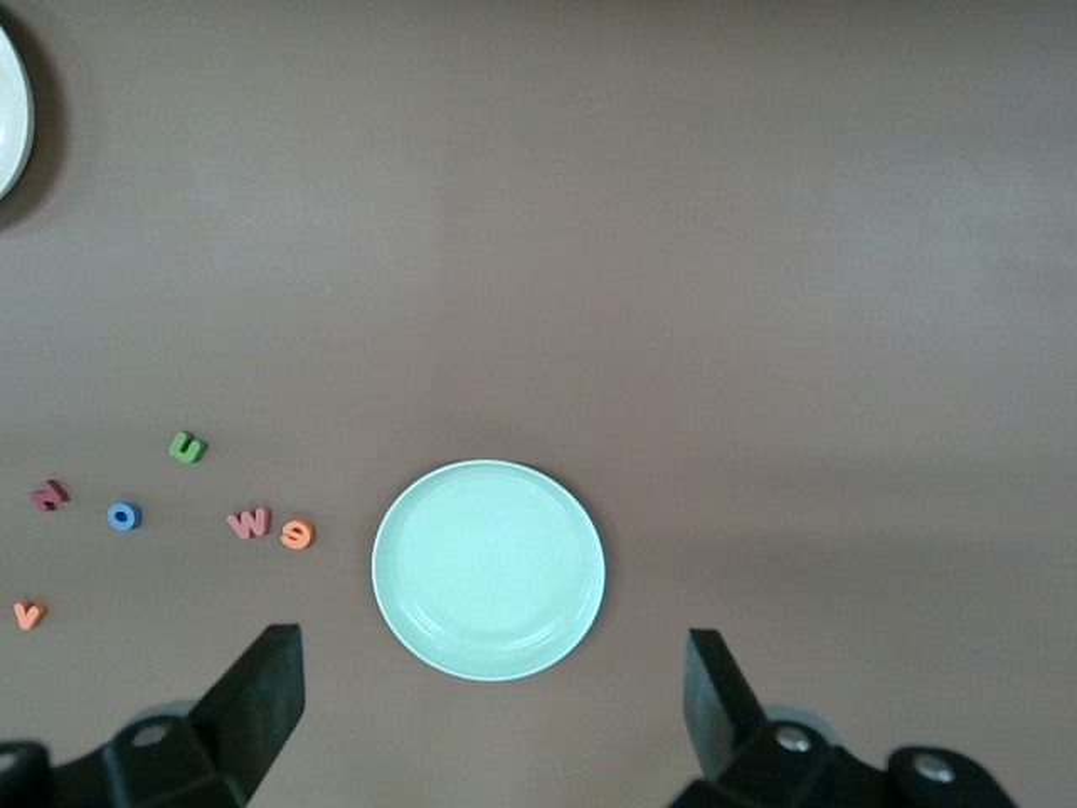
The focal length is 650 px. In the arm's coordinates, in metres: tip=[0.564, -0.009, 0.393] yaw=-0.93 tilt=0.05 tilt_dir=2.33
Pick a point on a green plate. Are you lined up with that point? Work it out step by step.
Green plate: pixel (488, 571)
Where the gripper would land: (549, 420)
Gap right in the image ≈ -0.054 m
Gap up in the image ≈ -0.133 m
Image right, in the arm's axes = (cos(yaw), sin(yaw)) = (cos(-0.93), sin(-0.93)) = (0.598, -0.802)
Image up, in the arm's axes = (-sin(yaw), cos(yaw)) = (0.802, 0.598)
Move = gap right × image right + gap up × image up = -0.054 × (0.598, -0.802) + (-0.133) × (0.802, 0.598) = (-0.139, -0.036) m
Target = tip + move = (0.564, -0.009) + (-0.139, -0.036) = (0.425, -0.045) m
Length of the move = √((-0.139)² + (-0.036)²) = 0.144 m
Lined up (within 0.02 m)? 0.144 ≥ 0.02, so no
